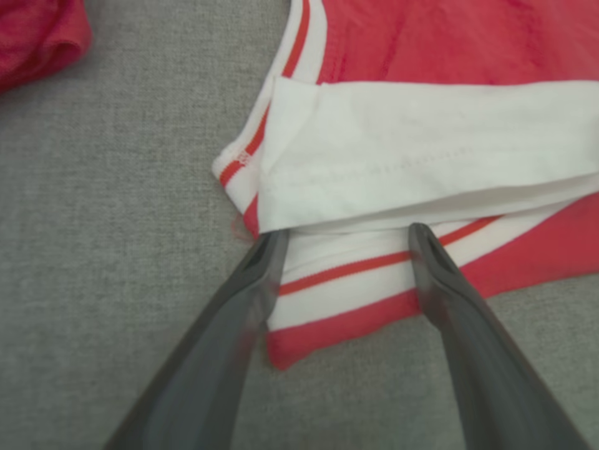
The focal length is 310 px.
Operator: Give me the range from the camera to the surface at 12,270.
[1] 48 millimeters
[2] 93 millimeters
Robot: 2
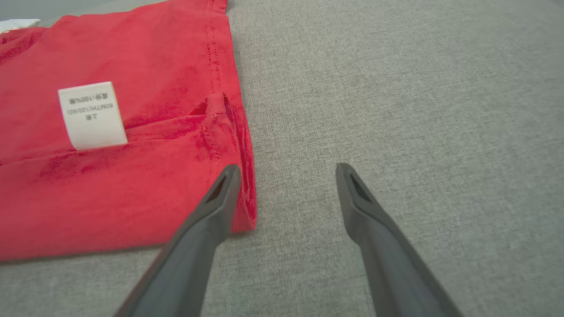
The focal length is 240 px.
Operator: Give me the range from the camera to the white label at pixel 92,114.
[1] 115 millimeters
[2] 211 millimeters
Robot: 1
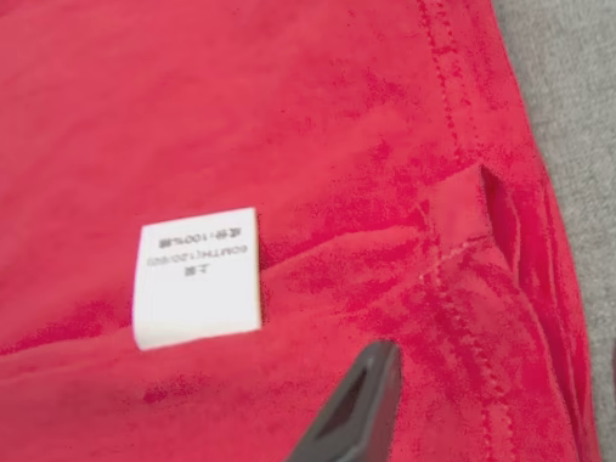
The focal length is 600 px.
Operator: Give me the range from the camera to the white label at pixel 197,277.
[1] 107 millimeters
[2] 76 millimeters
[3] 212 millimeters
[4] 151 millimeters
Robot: 4
